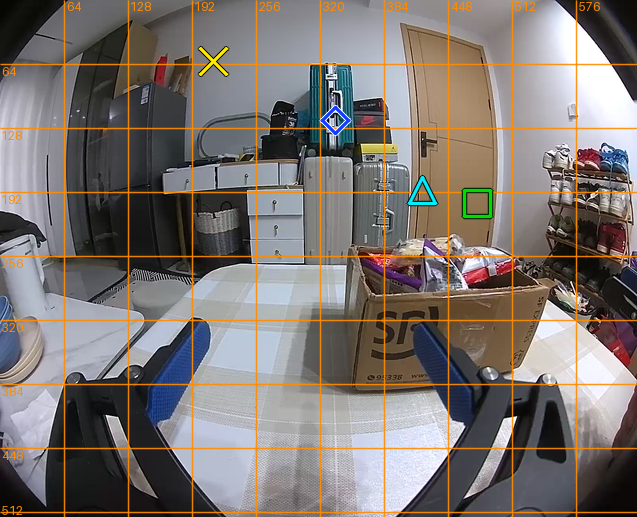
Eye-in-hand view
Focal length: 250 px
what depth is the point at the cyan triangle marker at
Roughly 8.2 feet.
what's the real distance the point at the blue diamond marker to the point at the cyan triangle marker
Roughly 4.3 feet.
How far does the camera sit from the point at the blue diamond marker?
Roughly 5.8 feet.
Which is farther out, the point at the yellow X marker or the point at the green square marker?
The point at the green square marker.
